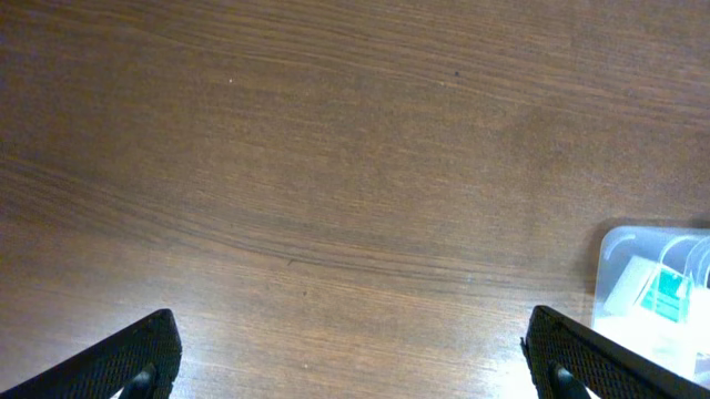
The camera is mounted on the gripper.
Estimate the camera's range to the spot at 34,111.
Options: 94.3 cm | 166.2 cm | 53.4 cm | 30.3 cm
-> 30.3 cm
i need the depth for the spot at 416,193
Options: 30.4 cm | 21.1 cm | 63.2 cm | 43.9 cm
-> 30.4 cm
the depth at the spot at 430,244?
Options: 30.8 cm | 141.8 cm | 85.2 cm | 51.2 cm
-> 30.8 cm
Please determine how far apart the spot at 416,193 and the spot at 203,114 are.
Options: 19.1 cm | 27.4 cm | 13.3 cm
-> 19.1 cm
From this vantage point, how far off is the spot at 609,274?
Options: 18.5 cm | 30.6 cm | 50.6 cm
-> 30.6 cm
